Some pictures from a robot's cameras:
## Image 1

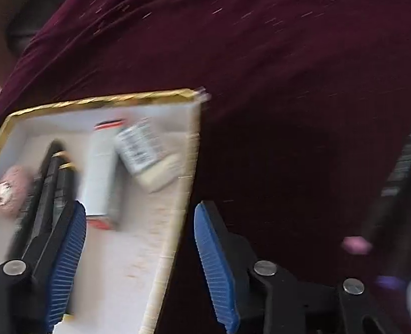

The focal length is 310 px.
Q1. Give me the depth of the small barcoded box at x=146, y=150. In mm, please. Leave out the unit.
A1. 221

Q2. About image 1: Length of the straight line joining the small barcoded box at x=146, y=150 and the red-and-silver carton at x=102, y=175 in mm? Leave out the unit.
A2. 43

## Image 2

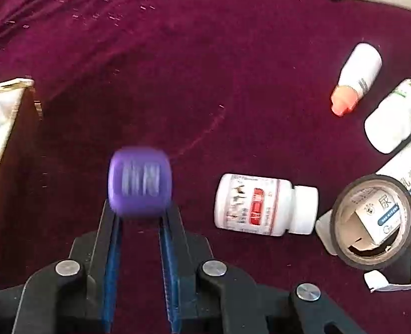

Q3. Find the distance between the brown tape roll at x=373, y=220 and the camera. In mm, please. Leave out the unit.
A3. 173

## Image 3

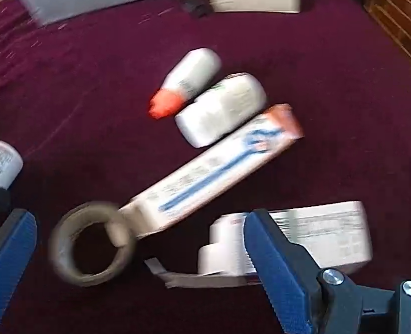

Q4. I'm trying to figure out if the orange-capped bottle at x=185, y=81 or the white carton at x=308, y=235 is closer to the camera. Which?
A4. white carton

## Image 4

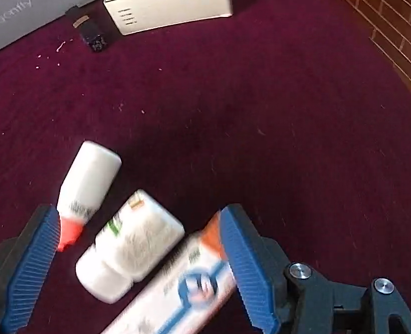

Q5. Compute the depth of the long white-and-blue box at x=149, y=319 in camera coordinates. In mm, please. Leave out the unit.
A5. 143

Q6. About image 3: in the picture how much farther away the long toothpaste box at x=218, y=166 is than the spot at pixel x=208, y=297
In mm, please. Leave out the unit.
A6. 31

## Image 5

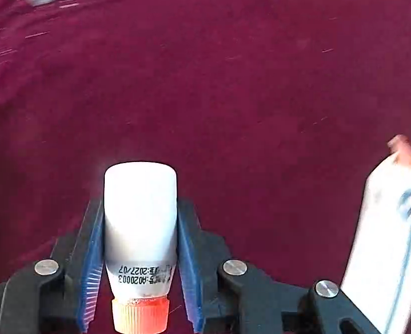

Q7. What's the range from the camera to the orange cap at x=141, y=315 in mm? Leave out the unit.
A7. 93

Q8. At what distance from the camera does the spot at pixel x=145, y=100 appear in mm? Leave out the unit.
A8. 217

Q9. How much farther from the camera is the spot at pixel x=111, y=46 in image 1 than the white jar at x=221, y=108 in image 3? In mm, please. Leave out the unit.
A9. 141

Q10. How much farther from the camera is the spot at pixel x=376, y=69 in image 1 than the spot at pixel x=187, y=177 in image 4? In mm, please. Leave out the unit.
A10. 49

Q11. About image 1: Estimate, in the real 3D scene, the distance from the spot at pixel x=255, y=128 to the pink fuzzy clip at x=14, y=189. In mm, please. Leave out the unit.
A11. 226

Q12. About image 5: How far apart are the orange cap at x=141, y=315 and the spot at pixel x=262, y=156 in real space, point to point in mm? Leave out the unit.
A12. 122

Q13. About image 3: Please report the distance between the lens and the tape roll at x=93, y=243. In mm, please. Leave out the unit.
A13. 193

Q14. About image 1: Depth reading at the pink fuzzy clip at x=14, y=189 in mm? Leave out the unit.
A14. 250

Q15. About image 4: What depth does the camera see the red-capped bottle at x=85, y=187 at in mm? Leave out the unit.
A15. 174

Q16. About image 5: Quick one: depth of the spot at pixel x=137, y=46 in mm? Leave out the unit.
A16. 240

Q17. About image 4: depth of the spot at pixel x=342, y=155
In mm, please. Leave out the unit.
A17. 177

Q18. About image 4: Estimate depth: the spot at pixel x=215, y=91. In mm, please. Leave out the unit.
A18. 211

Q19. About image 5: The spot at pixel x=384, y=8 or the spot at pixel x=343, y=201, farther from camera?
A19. spot at pixel x=384, y=8

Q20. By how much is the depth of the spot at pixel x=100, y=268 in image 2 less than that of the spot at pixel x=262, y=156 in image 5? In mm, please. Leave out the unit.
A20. 110

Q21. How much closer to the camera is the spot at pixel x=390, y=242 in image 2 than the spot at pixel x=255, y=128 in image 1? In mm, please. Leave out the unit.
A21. 81

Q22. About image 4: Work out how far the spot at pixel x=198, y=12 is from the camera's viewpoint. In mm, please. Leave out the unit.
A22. 233

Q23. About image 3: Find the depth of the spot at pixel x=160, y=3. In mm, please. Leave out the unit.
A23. 374

